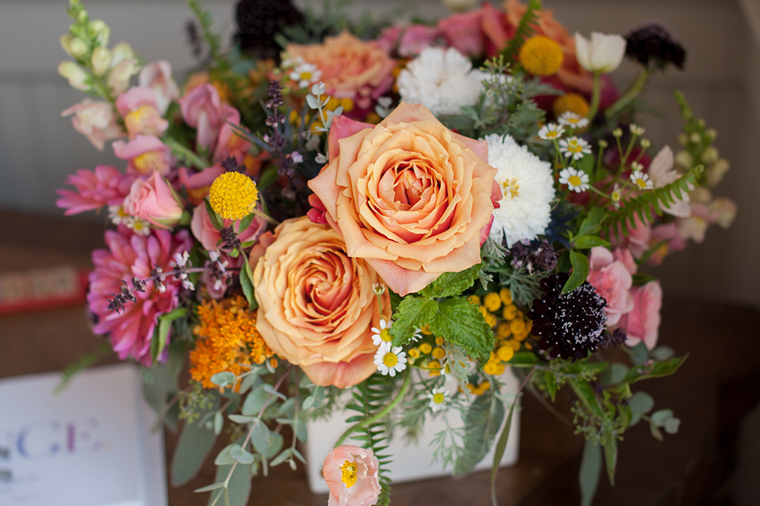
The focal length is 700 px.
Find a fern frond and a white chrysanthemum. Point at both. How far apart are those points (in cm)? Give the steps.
Fern frond: at (650, 203), depth ≈ 40.6 cm
White chrysanthemum: at (519, 190), depth ≈ 37.4 cm
Difference in the image plane ≈ 8.2 cm
Depth difference = 40.6 − 37.4 = 3.2 cm
Distance = √(difference in the image plane² + depth difference²) = √(8.2² + 3.2²) = 8.8 cm
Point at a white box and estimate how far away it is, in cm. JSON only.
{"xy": [401, 447], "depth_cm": 45.0}
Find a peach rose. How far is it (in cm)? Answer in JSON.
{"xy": [407, 195], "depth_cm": 35.3}
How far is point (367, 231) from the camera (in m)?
0.340
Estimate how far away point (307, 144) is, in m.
0.398
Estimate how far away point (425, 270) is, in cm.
33.6
